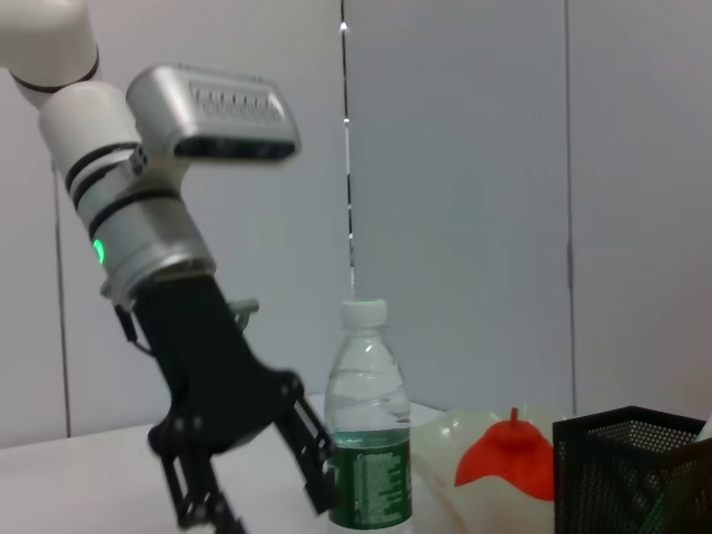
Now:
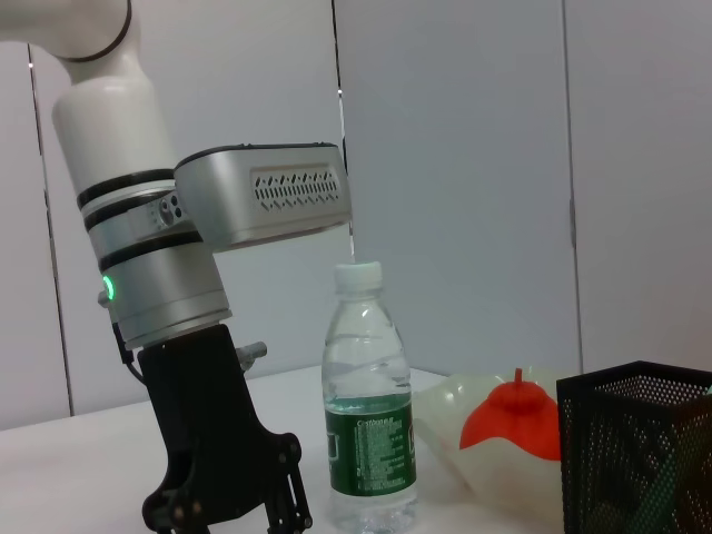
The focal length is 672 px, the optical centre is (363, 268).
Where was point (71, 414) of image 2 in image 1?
[68, 435]
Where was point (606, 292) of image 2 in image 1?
[601, 334]
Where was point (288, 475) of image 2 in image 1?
moved
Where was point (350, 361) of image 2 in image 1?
[353, 395]
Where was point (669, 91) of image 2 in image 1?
[665, 145]
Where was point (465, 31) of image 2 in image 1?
[471, 77]
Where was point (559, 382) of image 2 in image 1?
[555, 424]
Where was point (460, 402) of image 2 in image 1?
[456, 438]
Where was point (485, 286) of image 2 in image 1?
[483, 323]
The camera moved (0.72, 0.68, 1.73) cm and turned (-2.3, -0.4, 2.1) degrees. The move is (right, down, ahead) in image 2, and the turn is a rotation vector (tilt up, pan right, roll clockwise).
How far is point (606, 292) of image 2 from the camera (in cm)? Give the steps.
Same point in image 1: (601, 334)
Lens distortion: small
With the camera's turn undone = (601, 334) rotated by (2.3, 0.4, -2.1) degrees = (607, 298)
Disparity in y = 298 - 292 = 6 px, too small to triangulate
Estimated depth ≈ 63.0 cm
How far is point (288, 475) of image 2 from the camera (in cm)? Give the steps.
Same point in image 1: it moved, so can't triangulate
Estimated depth ≈ 36.6 cm
